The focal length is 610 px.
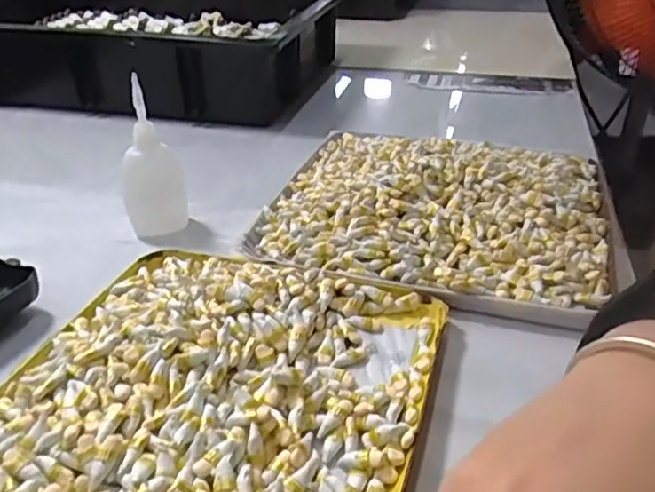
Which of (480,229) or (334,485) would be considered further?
(480,229)

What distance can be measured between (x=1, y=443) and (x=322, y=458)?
0.457 ft

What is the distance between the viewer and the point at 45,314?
0.366m

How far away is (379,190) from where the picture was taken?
0.439 m

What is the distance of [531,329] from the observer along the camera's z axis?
1.138ft

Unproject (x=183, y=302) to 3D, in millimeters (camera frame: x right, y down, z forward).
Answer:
(-80, 31, 336)

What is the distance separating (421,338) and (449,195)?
14.5cm

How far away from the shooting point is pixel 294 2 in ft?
2.569

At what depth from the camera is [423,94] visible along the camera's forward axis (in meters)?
0.730

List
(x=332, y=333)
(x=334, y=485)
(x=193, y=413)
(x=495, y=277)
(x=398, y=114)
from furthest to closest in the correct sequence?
(x=398, y=114), (x=495, y=277), (x=332, y=333), (x=193, y=413), (x=334, y=485)

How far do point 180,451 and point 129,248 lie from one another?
0.209 meters

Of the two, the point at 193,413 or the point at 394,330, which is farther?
the point at 394,330

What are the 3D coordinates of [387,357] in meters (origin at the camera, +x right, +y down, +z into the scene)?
(0.032, 0.060, 0.324)

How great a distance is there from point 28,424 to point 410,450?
0.170 metres

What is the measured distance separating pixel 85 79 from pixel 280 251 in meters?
0.365

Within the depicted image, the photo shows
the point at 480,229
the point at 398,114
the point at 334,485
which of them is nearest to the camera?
the point at 334,485

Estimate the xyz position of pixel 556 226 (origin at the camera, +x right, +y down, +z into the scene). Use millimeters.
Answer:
(154, -13, 410)

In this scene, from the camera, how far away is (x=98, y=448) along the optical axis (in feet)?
0.813

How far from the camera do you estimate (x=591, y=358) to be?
0.643 ft

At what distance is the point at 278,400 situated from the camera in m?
0.282

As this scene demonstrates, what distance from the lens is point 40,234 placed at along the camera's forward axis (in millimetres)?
444

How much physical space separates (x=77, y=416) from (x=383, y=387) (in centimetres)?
14.0

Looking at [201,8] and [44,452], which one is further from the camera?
[201,8]
